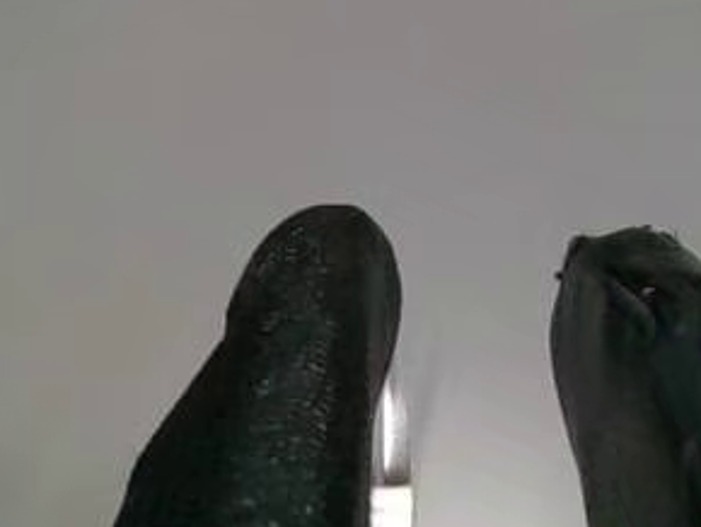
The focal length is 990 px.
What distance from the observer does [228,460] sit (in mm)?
65

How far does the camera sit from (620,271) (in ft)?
0.265

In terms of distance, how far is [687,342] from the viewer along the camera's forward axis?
0.072 metres

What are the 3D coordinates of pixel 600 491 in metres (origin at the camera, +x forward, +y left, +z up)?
(0.079, -0.020, -0.018)

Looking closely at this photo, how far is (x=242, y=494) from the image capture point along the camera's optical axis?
63 millimetres

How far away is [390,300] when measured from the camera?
0.096 meters

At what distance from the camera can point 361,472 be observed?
0.070 m

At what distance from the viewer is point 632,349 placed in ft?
0.251

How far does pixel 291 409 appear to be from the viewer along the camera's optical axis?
0.069m

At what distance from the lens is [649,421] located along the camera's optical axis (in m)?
0.072

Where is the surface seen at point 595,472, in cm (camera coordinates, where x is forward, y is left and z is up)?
(8.1, -2.0, -1.7)
